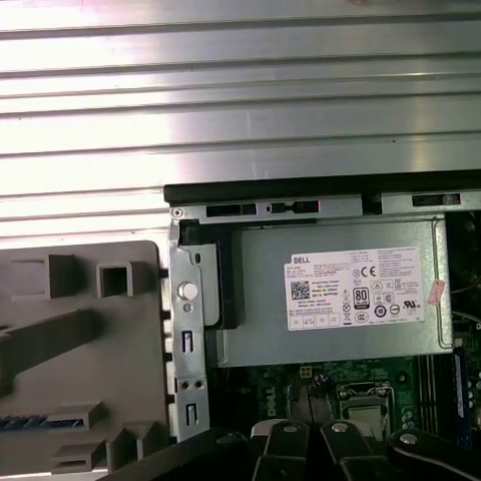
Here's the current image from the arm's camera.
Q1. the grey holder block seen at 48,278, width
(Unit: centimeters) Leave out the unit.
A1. 3.7

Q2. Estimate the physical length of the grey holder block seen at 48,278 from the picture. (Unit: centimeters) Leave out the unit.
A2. 6.2

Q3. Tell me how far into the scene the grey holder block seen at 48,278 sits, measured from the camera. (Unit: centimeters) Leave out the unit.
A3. 33.0

